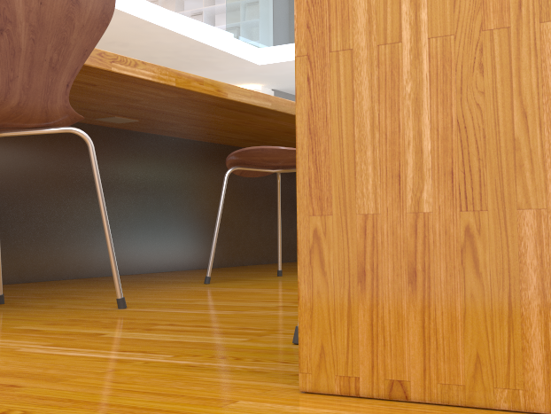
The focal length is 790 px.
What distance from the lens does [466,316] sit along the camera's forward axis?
642 millimetres

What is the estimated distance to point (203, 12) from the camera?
40.2 ft

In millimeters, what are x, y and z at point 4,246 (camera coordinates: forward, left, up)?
(2605, 861, -125)

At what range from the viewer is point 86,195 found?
114 inches

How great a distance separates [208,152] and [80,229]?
816 mm

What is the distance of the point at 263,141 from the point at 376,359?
285 centimetres

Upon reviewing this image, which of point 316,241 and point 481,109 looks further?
point 316,241

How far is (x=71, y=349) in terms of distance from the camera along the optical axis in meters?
1.06

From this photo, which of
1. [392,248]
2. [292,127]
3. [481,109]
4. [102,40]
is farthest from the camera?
[102,40]

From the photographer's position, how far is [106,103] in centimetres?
247

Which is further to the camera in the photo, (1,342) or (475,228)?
(1,342)

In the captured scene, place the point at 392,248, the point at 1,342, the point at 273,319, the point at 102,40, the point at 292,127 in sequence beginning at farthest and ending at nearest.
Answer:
the point at 102,40 → the point at 292,127 → the point at 273,319 → the point at 1,342 → the point at 392,248

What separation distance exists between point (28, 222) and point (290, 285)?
97cm

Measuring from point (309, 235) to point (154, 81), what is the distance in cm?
149

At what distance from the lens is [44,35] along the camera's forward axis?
1496mm

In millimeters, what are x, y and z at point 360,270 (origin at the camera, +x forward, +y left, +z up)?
(696, -76, -56)

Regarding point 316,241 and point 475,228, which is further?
point 316,241

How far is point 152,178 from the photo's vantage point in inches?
126

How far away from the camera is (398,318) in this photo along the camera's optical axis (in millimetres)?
675

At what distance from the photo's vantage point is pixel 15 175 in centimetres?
264

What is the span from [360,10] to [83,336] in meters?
0.71

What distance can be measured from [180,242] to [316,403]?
2.69 meters

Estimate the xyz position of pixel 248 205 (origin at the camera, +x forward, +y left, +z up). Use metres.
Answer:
(3.76, 0.13, 0.01)
